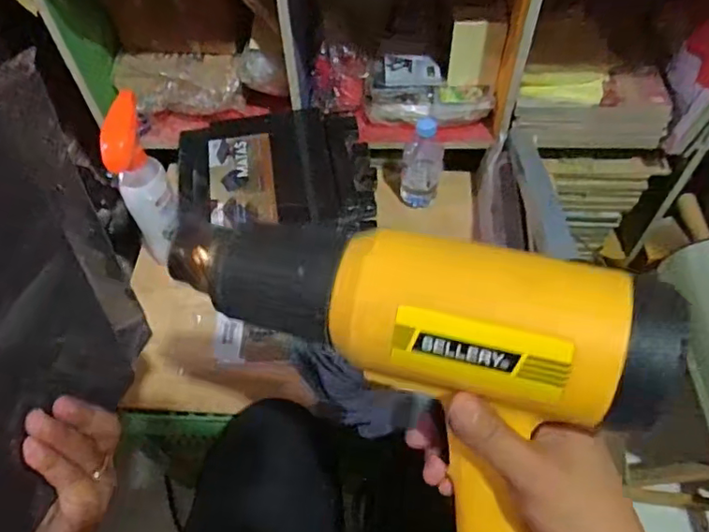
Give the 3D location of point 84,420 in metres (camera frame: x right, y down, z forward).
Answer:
(-0.161, 0.092, 0.336)

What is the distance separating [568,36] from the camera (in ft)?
3.116

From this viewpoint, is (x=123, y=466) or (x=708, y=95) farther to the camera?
(x=123, y=466)

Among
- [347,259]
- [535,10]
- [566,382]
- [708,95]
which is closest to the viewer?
[566,382]

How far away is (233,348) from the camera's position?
72.9 cm

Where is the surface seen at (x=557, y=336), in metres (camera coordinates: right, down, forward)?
(0.082, 0.029, 0.233)

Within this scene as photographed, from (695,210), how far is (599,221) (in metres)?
0.137

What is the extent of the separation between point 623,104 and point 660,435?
474mm

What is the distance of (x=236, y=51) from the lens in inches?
32.95

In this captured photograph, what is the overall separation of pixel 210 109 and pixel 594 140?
0.565 metres

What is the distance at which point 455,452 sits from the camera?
289mm

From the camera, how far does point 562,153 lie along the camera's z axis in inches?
33.14

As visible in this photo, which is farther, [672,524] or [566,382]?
[672,524]

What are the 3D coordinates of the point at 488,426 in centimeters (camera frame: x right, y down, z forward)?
(6.0, 7.2, 25.7)

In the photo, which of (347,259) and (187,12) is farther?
(187,12)

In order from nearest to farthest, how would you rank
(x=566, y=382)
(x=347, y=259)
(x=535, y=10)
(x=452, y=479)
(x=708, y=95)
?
(x=566, y=382), (x=347, y=259), (x=452, y=479), (x=535, y=10), (x=708, y=95)

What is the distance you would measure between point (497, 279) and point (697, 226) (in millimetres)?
784

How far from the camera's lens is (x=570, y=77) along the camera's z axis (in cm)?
79.6

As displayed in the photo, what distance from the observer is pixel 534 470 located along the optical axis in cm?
25.9

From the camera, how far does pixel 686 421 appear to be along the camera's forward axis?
2.603 ft

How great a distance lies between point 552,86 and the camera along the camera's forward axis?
2.573 feet

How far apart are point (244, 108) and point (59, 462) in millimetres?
675

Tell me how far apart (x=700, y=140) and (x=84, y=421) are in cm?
84.2
